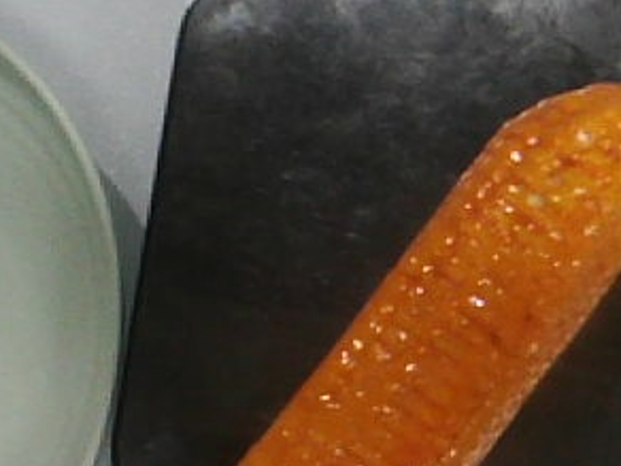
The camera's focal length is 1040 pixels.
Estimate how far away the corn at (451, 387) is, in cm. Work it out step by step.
Real size: about 3.5 cm
Opposite edges: (354, 322), (506, 424)
Apparent size = sqrt((506 - 354)^2 + (424 - 322)^2) = 183 px
Distance = focal length * real size / apparent size = 1040 * 3.5 / 183 = 19.9 cm
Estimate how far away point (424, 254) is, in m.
0.20
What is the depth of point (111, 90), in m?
0.30
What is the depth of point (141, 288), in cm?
25.3
